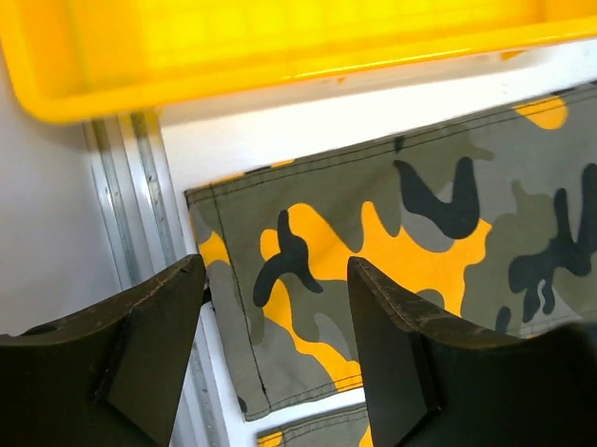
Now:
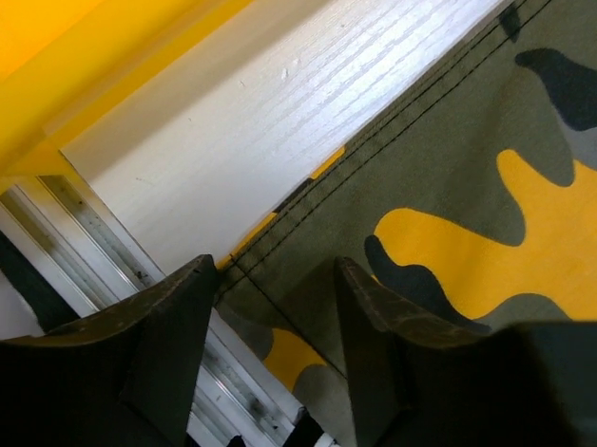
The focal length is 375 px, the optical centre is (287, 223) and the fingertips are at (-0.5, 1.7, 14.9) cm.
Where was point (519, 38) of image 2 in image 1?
[399, 153]
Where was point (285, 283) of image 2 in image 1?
[231, 211]
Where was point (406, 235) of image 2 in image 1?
[303, 219]
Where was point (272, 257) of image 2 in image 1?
[231, 195]
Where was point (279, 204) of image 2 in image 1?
[248, 170]
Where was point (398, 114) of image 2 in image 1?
[327, 158]
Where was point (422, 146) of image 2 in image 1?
[331, 179]
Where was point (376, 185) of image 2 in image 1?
[300, 186]
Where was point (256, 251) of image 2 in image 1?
[225, 187]
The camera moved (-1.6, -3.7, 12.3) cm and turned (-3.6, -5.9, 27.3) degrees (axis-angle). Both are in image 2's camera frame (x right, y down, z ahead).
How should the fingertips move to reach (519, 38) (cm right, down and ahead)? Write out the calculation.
Same point in image 1: (399, 153)
Lens distortion: small
With the camera's turn undone = (399, 153) rotated by (3.6, 5.9, -27.3) degrees = (390, 71)
Disparity in x = 390 - 519 = -129 px
Pixels from centre = 390 - 287 = 103 px
Depth = (focal length * move right - pixels from centre * move ahead) / disparity = (375 * (-1.6) - 103 * 12.3) / (-129) = (-600 - 1266.9) / (-129) = -1866.9 / (-129) = 14.5 cm
Right of the camera ~ 9.1 cm
Down from the camera ~ -7.3 cm
From the fingertips = (right, down, depth) - fingertips = (9.1, -7.3, 14.5) - (-0.5, 1.7, 14.9) = (9.6, -9.0, -0.4) cm
If I closed now, would that point be between the fingertips? no
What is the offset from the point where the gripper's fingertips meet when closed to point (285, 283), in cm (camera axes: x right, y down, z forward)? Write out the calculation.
Same point in image 1: (231, 211)
Lens distortion: small
With the camera's turn undone = (231, 211) rotated by (3.6, 5.9, -27.3) degrees = (264, 206)
Disparity in y = 206 - 283 = -77 px
Pixels from centre = 206 - 223 = -17 px
Depth = (focal length * move down - pixels from centre * move ahead) / disparity = (375 * (-3.7) - (-17) * 12.3) / (-77) = (-1387.5 - (-209.1)) / (-77) = -1178.4 / (-77) = 15.3 cm
Right of the camera = (x - centre x) * depth / focal length = (285 - 287) * 15.3 / 375 = -0.1 cm
Down from the camera = (y - centre y) * depth / focal length = (283 - 223) * 15.3 / 375 = 2.4 cm
From the fingertips = (right, down, depth) - fingertips = (-0.1, 2.4, 15.3) - (-0.5, 1.7, 14.9) = (0.4, 0.7, 0.4) cm
If I closed now, would that point be between the fingertips? yes
